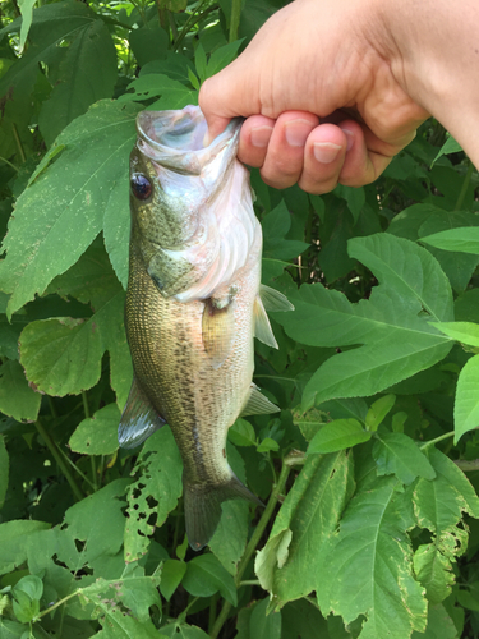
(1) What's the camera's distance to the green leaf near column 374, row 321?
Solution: 562 mm
